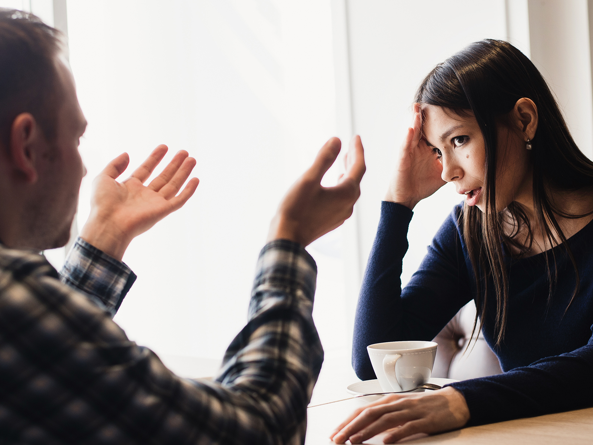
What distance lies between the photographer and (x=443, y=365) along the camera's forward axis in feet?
6.00

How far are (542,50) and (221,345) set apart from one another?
6.27 ft

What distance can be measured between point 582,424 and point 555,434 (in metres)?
0.07

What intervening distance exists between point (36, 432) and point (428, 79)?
3.74ft

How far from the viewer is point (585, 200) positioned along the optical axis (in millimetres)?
1353

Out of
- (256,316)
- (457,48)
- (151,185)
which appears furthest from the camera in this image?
(457,48)

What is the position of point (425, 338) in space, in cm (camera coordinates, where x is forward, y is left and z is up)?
(145, -29, -26)

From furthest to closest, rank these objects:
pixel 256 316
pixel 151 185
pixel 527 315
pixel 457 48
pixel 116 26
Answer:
pixel 116 26 → pixel 457 48 → pixel 527 315 → pixel 151 185 → pixel 256 316

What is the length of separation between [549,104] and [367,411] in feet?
2.80

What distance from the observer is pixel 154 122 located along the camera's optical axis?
9.79 feet

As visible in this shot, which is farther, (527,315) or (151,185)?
(527,315)

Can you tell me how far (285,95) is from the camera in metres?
3.08

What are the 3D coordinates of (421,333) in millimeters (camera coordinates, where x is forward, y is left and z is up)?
(1446, -277, -248)

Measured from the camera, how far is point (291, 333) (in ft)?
2.06

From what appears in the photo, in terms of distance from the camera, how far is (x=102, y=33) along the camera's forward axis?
9.36 feet

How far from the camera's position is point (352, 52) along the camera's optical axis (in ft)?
9.10

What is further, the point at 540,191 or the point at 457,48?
the point at 457,48

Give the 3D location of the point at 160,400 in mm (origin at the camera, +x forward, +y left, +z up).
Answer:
(526, 112, -146)

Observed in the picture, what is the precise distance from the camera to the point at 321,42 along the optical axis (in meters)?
2.92

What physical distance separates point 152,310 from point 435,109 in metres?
2.00

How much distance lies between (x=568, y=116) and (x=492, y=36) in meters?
0.40

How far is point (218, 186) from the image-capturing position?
3070mm
